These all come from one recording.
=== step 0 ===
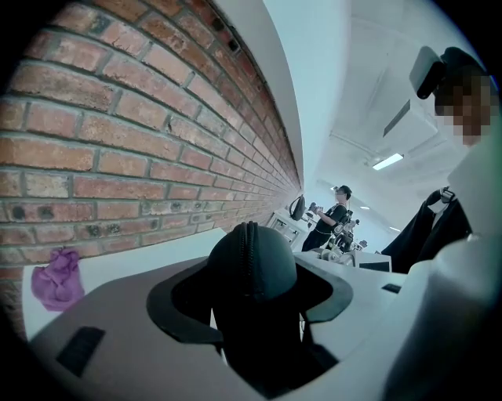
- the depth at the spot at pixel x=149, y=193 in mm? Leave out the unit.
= 262
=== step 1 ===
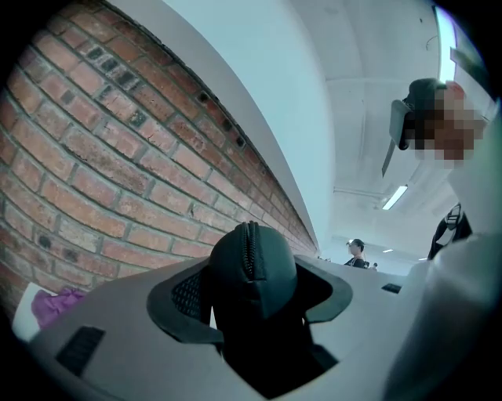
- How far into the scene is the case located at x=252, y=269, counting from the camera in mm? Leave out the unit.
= 70
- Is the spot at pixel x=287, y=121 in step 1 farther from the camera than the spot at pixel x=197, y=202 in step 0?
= No.
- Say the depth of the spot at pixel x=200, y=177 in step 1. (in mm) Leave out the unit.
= 329
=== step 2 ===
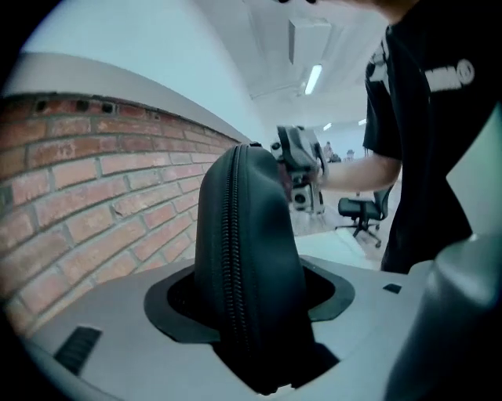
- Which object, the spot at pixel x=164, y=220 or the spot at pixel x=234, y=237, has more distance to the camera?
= spot at pixel x=164, y=220
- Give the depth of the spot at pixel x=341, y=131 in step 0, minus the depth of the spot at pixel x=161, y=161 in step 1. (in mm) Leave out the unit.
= 1940
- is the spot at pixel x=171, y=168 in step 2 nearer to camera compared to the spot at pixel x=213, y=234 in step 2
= No.
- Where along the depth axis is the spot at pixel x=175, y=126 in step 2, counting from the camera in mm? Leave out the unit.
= 418
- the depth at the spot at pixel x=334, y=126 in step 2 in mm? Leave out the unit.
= 3301
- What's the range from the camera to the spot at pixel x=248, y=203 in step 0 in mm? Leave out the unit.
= 853
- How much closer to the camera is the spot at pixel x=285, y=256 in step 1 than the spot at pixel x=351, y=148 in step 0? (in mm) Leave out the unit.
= 2288
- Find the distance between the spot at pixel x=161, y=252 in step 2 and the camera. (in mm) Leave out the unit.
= 285
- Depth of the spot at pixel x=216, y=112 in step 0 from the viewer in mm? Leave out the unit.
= 299
